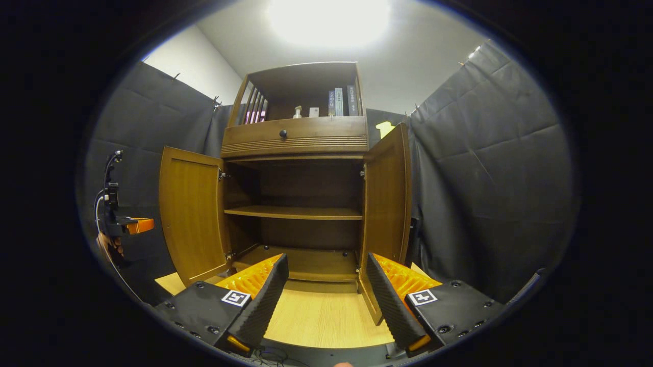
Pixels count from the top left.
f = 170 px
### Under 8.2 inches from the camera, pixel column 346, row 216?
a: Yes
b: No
b

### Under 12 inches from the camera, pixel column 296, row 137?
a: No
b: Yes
a

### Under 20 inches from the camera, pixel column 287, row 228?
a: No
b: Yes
a

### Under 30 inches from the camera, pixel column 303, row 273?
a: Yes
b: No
a

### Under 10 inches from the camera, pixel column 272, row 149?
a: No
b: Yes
a

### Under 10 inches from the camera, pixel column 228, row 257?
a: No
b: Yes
a

